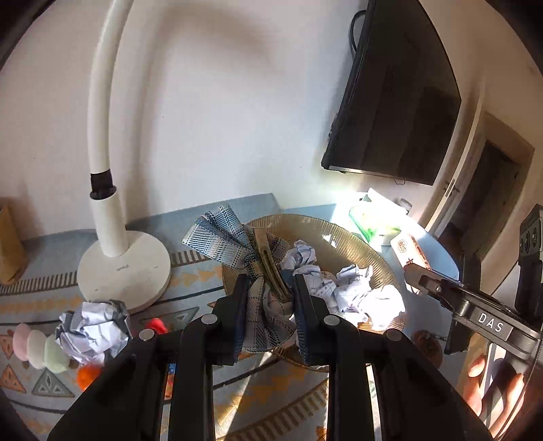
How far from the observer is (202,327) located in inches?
2.74

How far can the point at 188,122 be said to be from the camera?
28.1cm

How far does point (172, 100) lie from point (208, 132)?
0.08 metres

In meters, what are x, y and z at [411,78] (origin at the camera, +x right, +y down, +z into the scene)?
(0.343, -0.356, 0.316)

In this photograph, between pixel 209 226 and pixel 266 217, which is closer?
pixel 209 226

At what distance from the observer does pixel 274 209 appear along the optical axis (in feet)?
1.49

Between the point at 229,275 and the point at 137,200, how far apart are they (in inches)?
8.83

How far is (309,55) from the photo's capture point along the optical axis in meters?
0.29

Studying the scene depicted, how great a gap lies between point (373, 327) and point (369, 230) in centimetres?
32.7

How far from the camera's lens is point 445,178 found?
51.75 inches

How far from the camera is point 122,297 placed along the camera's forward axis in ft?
0.68

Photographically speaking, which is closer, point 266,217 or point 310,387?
point 310,387

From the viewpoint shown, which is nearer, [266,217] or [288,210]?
[266,217]

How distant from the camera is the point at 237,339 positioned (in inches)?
2.78

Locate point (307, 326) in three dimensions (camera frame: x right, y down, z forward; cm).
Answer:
(1.5, 4.0, 7.6)

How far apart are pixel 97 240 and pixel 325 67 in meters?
0.55

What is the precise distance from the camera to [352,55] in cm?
32.4
